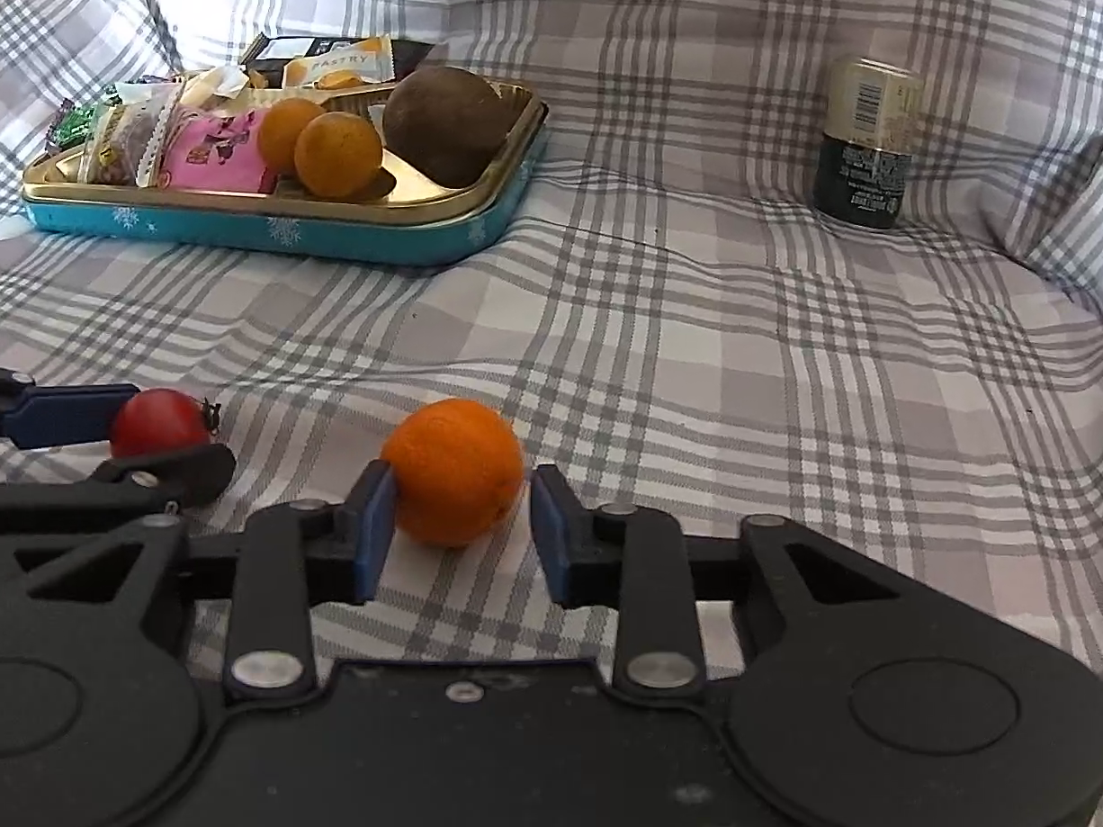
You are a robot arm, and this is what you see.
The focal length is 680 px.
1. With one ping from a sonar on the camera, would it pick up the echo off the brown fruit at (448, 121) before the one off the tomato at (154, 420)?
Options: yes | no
no
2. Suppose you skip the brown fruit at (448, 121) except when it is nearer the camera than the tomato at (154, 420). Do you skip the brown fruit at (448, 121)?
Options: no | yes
yes
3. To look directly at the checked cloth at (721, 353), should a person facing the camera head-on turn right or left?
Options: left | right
left
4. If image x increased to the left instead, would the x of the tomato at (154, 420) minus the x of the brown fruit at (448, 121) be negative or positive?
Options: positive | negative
positive
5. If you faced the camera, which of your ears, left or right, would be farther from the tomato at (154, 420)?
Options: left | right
left
